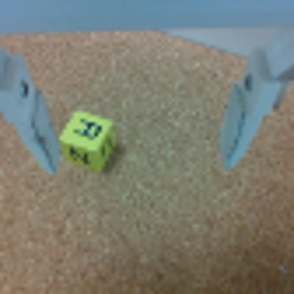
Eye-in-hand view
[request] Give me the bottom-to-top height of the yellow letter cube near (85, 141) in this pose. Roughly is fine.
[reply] Approx. 4 centimetres
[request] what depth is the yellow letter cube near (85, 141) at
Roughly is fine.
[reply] Approx. 30 centimetres
